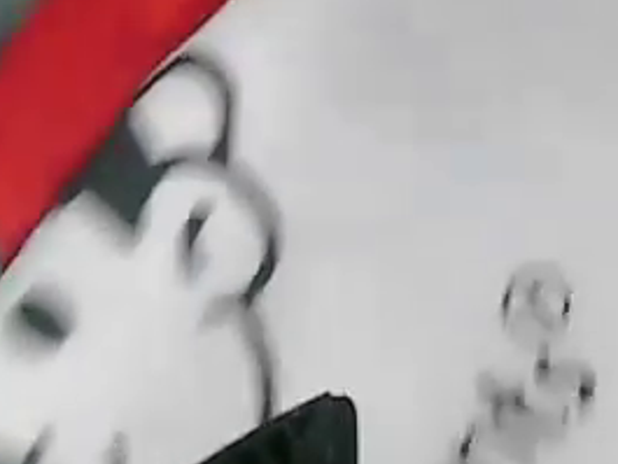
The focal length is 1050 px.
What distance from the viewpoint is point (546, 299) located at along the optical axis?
0.181 metres

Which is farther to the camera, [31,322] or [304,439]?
[31,322]

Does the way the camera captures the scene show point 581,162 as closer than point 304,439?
No

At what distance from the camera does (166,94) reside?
18.1 centimetres

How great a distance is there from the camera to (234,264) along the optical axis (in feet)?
0.596

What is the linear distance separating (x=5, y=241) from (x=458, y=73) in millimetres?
92

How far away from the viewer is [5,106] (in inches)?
8.12

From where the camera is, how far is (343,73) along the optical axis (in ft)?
0.574

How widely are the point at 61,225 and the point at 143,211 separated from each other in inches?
0.57

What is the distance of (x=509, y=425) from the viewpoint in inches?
7.43

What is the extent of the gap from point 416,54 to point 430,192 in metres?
0.023

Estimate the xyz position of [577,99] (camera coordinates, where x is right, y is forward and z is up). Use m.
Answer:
(0.045, 0.173, 0.022)

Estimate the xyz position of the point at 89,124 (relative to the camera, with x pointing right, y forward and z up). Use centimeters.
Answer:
(-4.1, 20.4, 2.0)

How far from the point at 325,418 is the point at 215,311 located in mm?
63

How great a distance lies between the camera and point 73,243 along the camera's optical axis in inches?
7.14

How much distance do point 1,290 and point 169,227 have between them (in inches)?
1.25

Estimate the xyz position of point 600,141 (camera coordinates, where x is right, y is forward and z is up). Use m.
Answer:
(0.049, 0.174, 0.015)

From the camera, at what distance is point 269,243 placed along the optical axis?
18.1 centimetres

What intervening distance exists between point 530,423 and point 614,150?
5.2cm

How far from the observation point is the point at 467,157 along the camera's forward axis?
0.176 m
